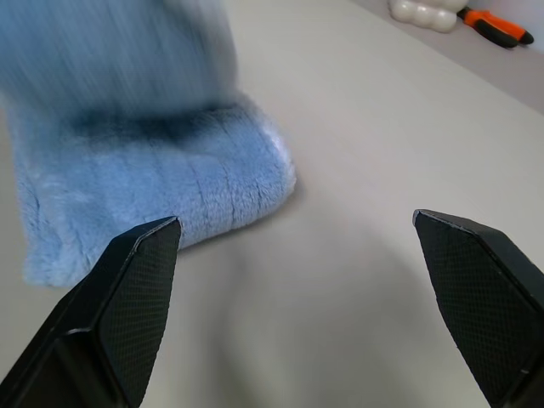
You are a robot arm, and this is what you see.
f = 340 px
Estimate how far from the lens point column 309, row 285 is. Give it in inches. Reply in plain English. The camera is separated from point column 309, row 285 by 5.6 inches.
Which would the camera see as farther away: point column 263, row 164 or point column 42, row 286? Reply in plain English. Out of point column 263, row 164 and point column 42, row 286, the one further from the camera is point column 263, row 164.
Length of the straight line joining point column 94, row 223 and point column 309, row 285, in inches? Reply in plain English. The straight-line distance between point column 94, row 223 and point column 309, row 285 is 3.5 inches.
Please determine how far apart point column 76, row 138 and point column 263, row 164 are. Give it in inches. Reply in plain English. The distance of point column 76, row 138 from point column 263, row 164 is about 3.3 inches.
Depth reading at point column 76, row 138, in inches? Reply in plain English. The picture puts point column 76, row 138 at a depth of 5.8 inches.
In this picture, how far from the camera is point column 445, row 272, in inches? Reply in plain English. From the lens, point column 445, row 272 is about 3.4 inches away.
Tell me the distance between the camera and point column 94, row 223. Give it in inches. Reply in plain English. The distance between the lens and point column 94, row 223 is 5.0 inches.
